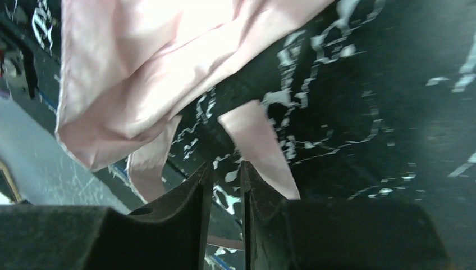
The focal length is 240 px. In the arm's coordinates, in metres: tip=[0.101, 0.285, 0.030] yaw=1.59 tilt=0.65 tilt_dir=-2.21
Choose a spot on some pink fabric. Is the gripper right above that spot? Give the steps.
Pink fabric: pixel (152, 50)
Where the gripper would land: (239, 153)
Gap right in the picture ≈ -0.046 m
Gap up in the picture ≈ 0.065 m
Picture right, in the arm's axes = (cos(yaw), sin(yaw)) = (cos(1.59), sin(1.59)) = (-0.019, 1.000)
Picture up, in the arm's axes = (-sin(yaw), cos(yaw)) = (-1.000, -0.019)
Move = gap right · picture right + gap up · picture up = -0.046 · (-0.019, 1.000) + 0.065 · (-1.000, -0.019) = (-0.064, -0.047) m
New position = tip + move = (0.101, 0.285) + (-0.064, -0.047) = (0.037, 0.238) m
Length of the move = √((-0.064)² + (-0.047)²) = 0.079 m
Lined up (within 0.02 m)? 0.079 ≥ 0.02, so no
